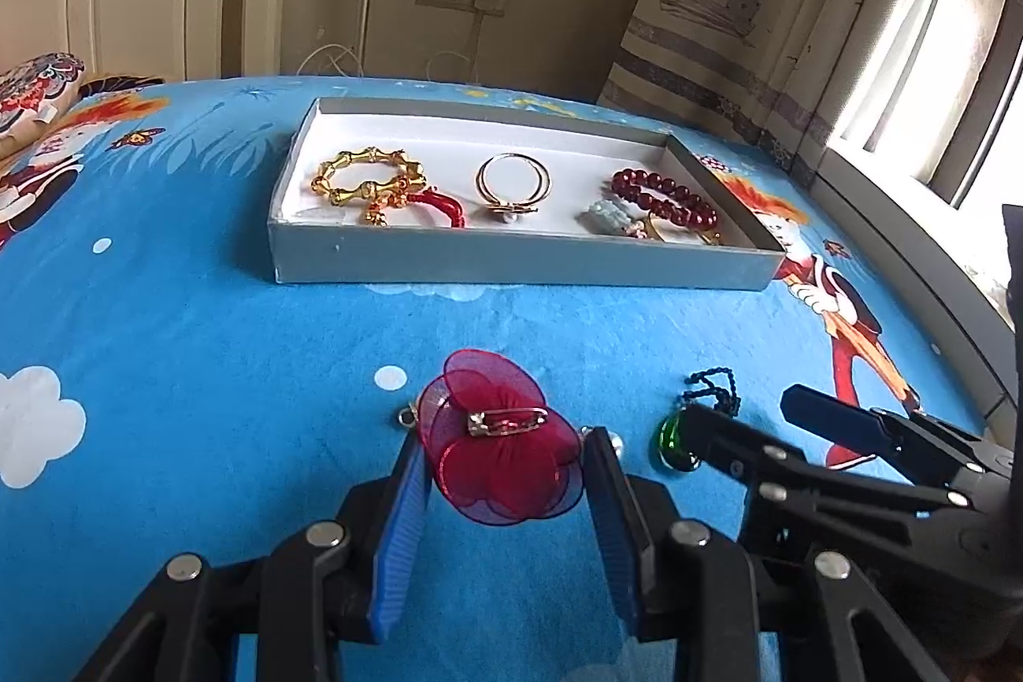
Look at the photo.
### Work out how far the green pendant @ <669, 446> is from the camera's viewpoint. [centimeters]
18.2

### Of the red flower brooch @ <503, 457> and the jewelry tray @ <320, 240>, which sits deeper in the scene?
jewelry tray

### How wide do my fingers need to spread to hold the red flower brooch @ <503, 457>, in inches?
1.8

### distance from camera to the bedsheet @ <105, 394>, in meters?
0.143

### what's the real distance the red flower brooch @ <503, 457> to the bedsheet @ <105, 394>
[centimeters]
16.2

